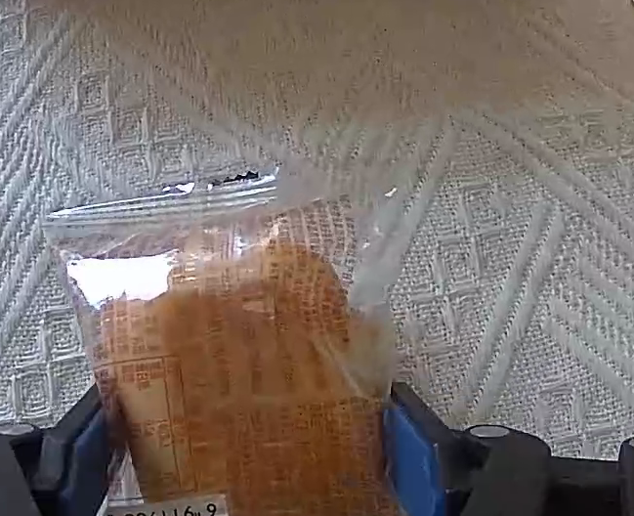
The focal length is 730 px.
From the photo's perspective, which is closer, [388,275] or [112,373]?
[112,373]

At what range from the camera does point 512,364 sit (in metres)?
0.175

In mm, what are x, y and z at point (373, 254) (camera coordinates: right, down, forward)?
(14, -1, 183)

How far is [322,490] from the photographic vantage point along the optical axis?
0.125 m

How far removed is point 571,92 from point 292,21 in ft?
0.269

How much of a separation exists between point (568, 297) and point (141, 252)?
10.7 centimetres

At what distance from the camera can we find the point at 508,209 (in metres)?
0.186

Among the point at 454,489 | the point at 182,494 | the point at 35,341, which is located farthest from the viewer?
the point at 35,341

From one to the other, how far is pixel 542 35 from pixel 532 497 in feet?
0.508

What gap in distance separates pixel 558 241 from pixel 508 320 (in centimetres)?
2.5

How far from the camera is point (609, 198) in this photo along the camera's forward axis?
0.185 meters

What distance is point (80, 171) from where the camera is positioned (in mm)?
192

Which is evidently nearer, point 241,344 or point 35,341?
point 241,344

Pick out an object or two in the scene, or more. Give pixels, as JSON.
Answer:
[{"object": "clear-wrapped bread bun", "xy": [242, 376]}]

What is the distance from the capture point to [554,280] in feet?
0.592

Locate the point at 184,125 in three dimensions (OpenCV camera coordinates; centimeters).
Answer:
(-3.6, -3.6, 19.4)

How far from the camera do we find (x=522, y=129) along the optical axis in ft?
0.626

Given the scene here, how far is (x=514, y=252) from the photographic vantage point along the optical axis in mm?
183
